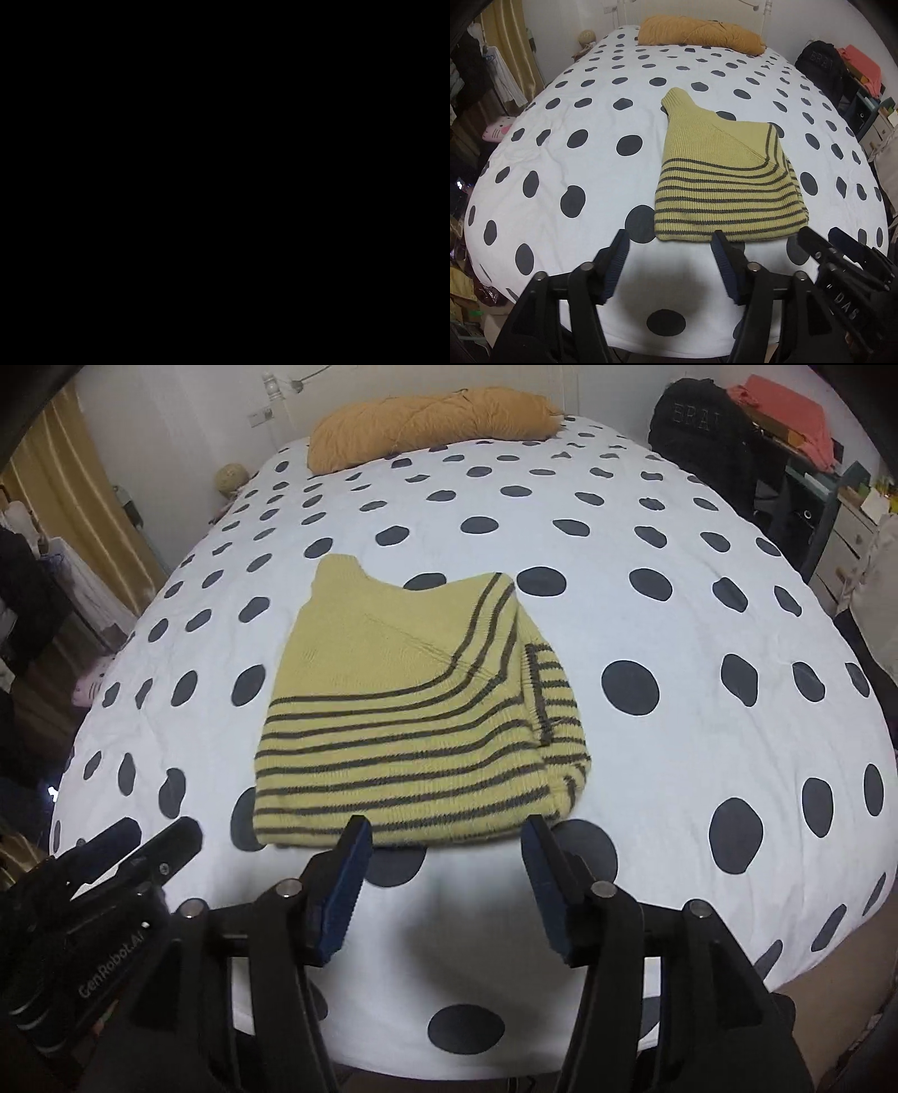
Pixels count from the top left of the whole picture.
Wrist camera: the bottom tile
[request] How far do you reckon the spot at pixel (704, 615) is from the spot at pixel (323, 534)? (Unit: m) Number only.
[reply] 0.638
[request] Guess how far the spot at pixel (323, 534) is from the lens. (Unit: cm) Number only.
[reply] 54.7
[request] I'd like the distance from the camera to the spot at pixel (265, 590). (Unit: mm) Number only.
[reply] 477
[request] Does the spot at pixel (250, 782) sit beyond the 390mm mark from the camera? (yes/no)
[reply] No
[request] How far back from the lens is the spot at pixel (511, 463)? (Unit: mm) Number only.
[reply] 632
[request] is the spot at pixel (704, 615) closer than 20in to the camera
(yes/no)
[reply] Yes
